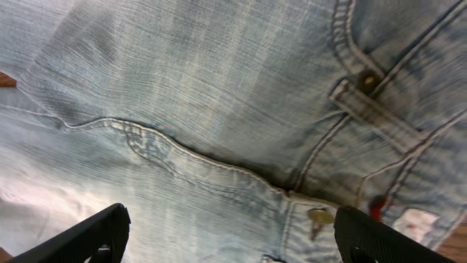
<question>Lateral offset, tool tip to the small label at pixel [412, 222] in cm?</question>
<answer>Right 11.9 cm</answer>
<question>Question for the scene: gripper goes 3 cm ahead in its facing direction — is the small label at pixel [412, 222] still beyond it? (yes/no)</question>
<answer>Yes</answer>
